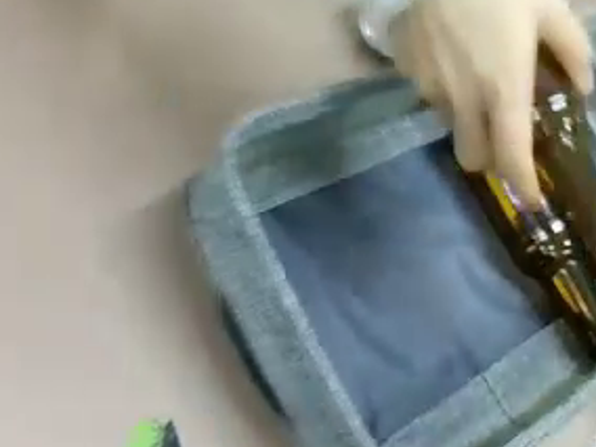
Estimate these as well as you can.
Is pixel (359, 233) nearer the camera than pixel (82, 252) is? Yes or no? no
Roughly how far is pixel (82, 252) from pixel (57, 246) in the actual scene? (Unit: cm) roughly 1.5 cm
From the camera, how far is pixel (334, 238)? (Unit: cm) roughly 47.3 cm
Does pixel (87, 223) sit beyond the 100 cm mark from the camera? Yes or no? no
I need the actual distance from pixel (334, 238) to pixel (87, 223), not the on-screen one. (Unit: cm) roughly 15.2 cm
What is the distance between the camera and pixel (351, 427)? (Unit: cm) roughly 35.3 cm
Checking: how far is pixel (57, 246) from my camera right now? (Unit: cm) roughly 40.7 cm
